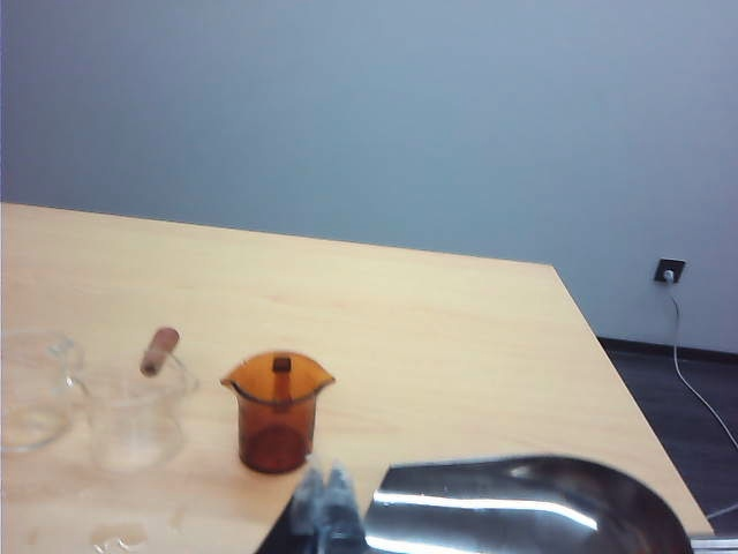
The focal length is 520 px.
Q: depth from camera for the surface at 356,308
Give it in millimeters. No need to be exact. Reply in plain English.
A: 562 millimetres or so.
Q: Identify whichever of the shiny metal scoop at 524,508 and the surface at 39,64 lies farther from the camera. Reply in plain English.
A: Probably the surface at 39,64.
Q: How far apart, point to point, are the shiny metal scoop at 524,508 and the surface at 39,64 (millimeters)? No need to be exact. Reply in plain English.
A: Estimated: 1867 millimetres.
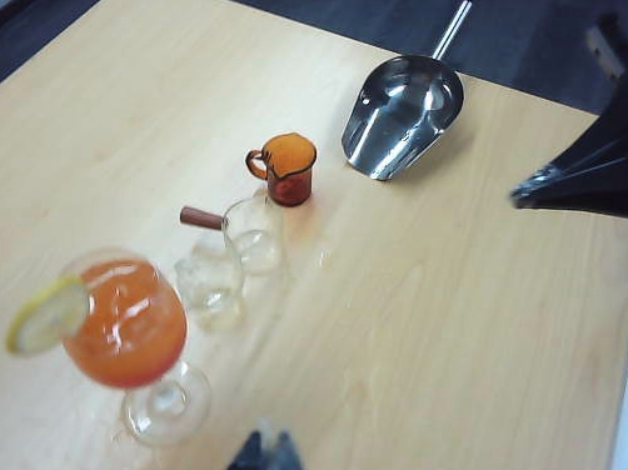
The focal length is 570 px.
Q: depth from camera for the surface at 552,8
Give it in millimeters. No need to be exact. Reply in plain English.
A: 2100 millimetres or so.
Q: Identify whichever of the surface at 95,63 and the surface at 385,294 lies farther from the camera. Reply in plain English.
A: Probably the surface at 95,63.
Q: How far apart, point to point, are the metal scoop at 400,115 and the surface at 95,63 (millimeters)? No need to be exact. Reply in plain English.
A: Estimated: 418 millimetres.
